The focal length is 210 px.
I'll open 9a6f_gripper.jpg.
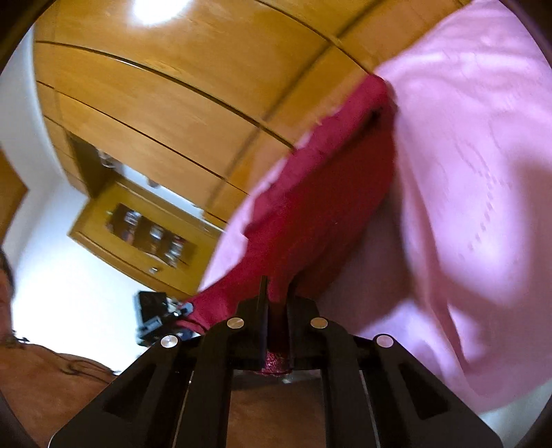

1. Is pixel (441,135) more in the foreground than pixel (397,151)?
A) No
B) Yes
B
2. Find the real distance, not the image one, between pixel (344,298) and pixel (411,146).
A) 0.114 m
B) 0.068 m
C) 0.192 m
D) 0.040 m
C
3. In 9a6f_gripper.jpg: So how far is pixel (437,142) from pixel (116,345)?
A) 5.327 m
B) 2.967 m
B
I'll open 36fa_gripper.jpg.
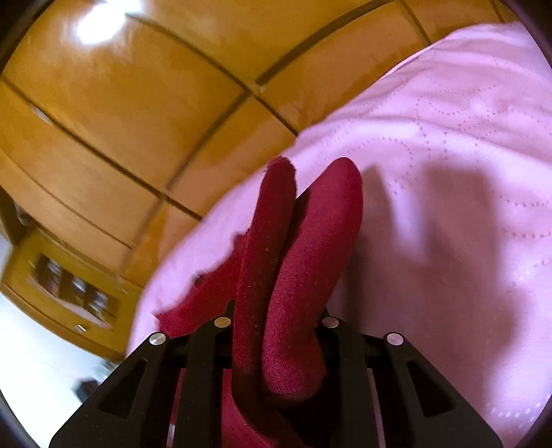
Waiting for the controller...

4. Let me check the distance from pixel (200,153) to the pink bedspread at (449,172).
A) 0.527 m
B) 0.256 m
A
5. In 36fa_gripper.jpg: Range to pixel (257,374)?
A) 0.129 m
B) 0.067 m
B
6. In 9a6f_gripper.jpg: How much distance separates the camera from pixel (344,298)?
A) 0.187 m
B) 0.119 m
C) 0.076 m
A
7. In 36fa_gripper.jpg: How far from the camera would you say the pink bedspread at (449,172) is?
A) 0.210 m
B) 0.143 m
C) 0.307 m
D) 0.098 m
B
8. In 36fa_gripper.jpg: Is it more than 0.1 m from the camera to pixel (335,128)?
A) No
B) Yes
B
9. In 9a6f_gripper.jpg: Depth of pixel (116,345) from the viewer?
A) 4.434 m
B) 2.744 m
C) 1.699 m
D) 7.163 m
C
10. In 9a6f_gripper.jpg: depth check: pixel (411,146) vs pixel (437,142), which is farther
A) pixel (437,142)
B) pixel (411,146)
B
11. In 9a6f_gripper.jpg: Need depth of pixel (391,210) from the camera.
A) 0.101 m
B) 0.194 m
B
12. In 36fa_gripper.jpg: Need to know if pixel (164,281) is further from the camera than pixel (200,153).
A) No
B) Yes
B
